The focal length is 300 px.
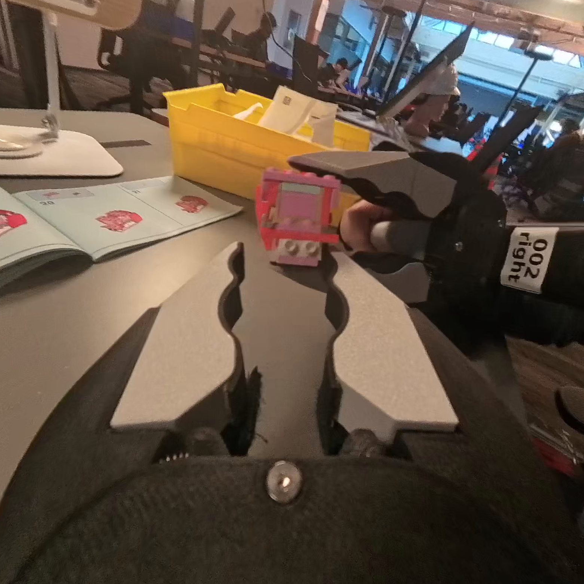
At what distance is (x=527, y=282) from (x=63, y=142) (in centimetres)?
53.6

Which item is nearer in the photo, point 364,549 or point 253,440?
point 364,549

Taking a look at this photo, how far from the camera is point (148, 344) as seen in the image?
0.265 ft

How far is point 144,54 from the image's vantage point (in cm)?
196.0

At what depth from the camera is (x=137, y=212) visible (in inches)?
12.35

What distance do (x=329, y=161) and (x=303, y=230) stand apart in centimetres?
4.2

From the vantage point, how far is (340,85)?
460.5 cm

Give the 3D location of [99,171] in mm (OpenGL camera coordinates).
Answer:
(-236, 150, -358)

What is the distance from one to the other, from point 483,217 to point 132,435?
0.695 ft

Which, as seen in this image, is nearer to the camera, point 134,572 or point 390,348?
point 134,572

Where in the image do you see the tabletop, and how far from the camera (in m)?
[45,345], 0.176 m

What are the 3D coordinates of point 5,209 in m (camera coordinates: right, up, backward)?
(-0.216, 0.064, -0.221)

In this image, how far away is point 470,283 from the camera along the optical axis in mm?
199

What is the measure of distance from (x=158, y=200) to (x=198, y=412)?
0.34 m

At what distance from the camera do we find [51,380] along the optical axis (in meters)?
0.16

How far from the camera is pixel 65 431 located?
0.06 metres

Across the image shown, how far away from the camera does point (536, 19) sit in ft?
14.56

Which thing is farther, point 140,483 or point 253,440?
point 253,440
